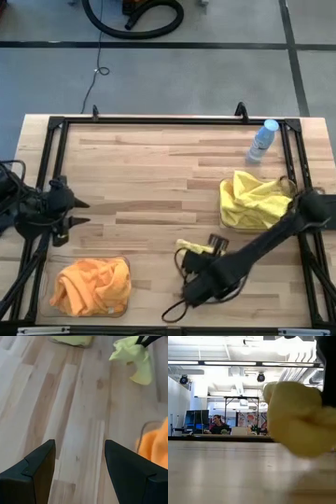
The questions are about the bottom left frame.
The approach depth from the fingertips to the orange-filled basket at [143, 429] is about 23.8 cm.
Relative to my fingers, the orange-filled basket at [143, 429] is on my right.
